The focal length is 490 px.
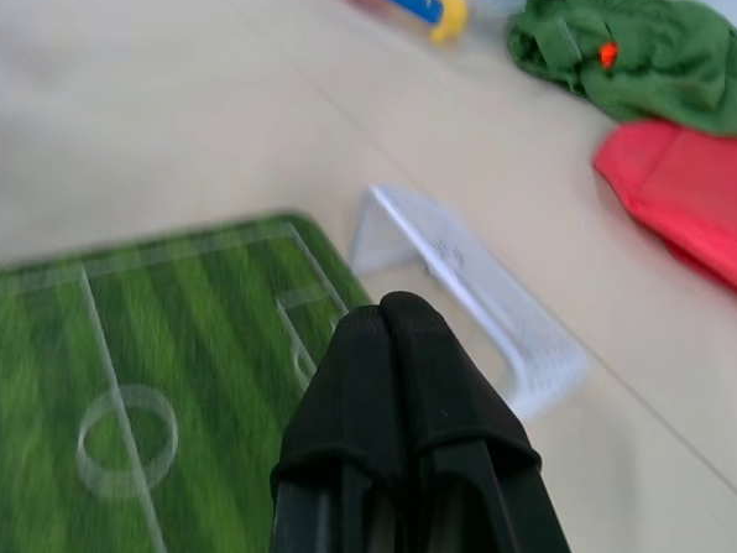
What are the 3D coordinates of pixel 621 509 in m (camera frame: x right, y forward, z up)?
(0.102, 0.196, -0.094)

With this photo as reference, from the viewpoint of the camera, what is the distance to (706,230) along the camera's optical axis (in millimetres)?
332

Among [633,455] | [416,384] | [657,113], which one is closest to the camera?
[416,384]

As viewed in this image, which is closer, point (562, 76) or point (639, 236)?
point (639, 236)

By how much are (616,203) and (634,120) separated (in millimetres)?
144

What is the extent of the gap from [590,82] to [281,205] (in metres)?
0.381

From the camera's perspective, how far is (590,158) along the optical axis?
0.419 meters

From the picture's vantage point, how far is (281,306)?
238 mm

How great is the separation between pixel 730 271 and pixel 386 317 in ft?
1.092

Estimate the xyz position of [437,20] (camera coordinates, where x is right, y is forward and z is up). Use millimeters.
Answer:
(70, 500, 263)

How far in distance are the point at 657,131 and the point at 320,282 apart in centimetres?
36.1

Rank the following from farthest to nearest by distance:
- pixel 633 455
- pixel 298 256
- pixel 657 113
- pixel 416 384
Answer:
pixel 657 113
pixel 298 256
pixel 633 455
pixel 416 384

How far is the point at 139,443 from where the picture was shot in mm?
179

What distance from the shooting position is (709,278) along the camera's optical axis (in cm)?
33.9

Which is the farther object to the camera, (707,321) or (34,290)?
(707,321)

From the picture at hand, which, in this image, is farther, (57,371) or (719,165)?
(719,165)

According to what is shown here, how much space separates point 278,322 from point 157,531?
0.326 feet

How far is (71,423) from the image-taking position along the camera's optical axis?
0.179 m

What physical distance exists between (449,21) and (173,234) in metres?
0.397

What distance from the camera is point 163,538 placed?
0.521 feet

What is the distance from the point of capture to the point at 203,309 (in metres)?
0.228

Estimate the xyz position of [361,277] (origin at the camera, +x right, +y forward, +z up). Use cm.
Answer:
(-0.4, 26.2, -0.1)

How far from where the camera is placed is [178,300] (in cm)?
23.0
